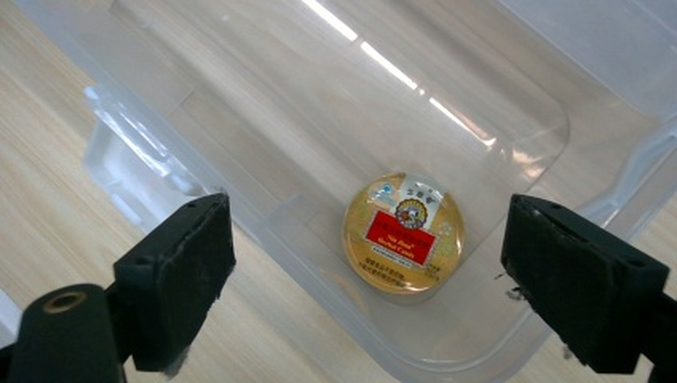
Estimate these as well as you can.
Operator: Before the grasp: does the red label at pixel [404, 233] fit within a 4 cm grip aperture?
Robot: yes
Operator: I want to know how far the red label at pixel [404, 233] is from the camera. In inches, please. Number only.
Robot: 7.7
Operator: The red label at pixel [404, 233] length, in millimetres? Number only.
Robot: 35
